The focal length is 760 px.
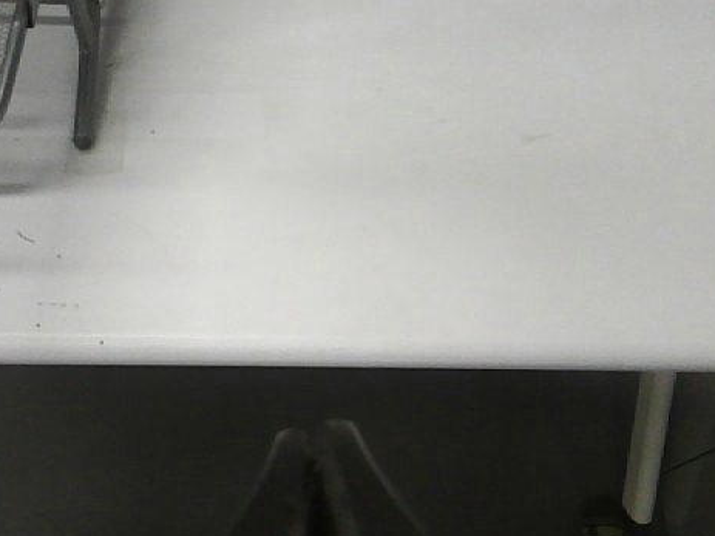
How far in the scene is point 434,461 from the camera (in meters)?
1.06

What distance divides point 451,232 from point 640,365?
11.0 centimetres

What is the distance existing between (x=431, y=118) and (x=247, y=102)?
0.335ft

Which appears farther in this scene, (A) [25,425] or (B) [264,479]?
(A) [25,425]

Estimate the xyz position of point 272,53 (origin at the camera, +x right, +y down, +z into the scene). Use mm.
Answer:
(-49, -123, 437)

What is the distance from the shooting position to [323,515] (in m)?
0.09

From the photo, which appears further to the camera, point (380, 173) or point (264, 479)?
point (380, 173)

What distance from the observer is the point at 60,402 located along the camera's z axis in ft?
3.49

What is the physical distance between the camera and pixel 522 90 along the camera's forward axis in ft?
1.43

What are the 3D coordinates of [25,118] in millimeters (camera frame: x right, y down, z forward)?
(-181, -82, 408)

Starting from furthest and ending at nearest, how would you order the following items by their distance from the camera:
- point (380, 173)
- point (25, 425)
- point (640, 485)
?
point (25, 425) > point (640, 485) > point (380, 173)

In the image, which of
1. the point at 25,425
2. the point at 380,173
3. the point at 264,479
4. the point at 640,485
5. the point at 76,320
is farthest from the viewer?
the point at 25,425

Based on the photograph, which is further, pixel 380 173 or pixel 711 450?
pixel 711 450

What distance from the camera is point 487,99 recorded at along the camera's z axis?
432 millimetres

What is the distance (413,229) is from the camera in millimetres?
393

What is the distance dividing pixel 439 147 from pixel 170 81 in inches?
6.09

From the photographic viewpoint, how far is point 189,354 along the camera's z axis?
1.182 ft

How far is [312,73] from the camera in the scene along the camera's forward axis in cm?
43.3

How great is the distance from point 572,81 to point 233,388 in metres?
0.76

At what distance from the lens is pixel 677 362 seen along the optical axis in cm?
37.7

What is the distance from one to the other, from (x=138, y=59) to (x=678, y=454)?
771mm

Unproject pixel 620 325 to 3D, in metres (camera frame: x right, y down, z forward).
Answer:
(0.126, 0.028, 0.378)

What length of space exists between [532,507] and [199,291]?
80.8cm
